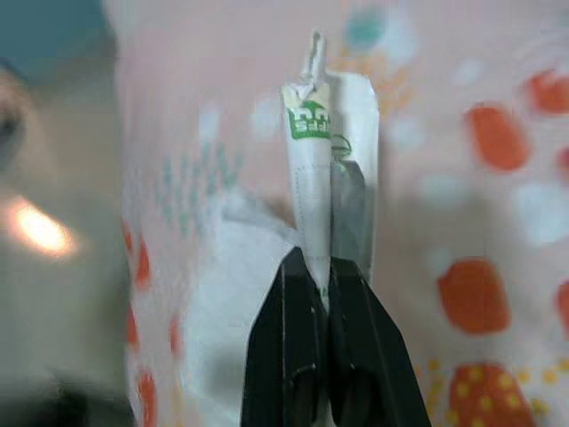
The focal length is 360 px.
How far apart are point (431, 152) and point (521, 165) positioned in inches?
1.43

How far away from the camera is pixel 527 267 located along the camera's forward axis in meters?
0.135

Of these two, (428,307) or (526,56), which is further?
(526,56)

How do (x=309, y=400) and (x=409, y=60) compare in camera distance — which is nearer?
(x=309, y=400)

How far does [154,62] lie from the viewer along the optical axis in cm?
28.6

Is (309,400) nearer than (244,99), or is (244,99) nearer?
(309,400)

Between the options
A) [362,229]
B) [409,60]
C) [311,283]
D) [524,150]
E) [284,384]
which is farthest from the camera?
[409,60]

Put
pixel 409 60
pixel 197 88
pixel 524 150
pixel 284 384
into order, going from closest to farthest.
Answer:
pixel 284 384 < pixel 524 150 < pixel 409 60 < pixel 197 88

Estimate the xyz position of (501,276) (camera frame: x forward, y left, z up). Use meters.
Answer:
(0.136, -0.083, -0.026)

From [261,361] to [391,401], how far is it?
0.024 meters

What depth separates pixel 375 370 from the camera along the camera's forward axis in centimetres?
6.5

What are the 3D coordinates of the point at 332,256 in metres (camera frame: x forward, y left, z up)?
(0.100, -0.013, -0.013)

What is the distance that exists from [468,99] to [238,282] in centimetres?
13.6

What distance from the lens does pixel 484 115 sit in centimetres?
16.4

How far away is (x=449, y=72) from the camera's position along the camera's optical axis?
0.179m

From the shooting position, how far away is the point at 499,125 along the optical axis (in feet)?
0.528

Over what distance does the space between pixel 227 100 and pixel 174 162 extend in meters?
0.051

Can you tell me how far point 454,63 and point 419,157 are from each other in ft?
0.190

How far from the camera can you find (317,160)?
101mm

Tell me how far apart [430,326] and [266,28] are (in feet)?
0.662

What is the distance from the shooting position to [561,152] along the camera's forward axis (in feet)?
0.498

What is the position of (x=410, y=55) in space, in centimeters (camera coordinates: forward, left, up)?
(18.9, -6.6, 8.1)

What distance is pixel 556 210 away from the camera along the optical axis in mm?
142
